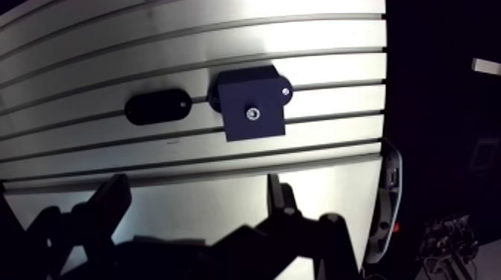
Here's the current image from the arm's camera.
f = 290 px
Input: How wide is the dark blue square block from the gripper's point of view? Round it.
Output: 3 inches
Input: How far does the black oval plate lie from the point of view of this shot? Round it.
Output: 15 inches
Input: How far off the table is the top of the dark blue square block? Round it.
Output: 3 inches
